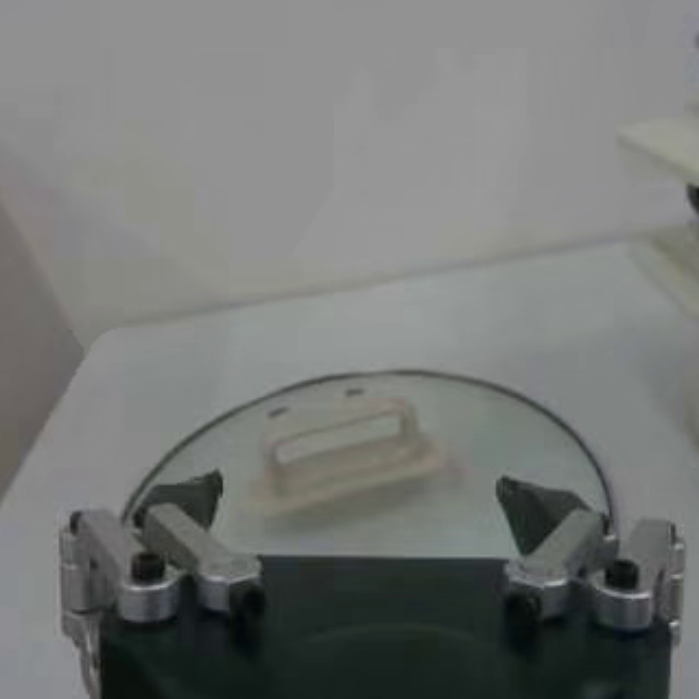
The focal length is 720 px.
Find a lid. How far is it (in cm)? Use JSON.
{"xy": [361, 459], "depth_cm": 39.4}
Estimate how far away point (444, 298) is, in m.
0.618
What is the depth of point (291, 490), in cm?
38.9
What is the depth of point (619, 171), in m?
0.634
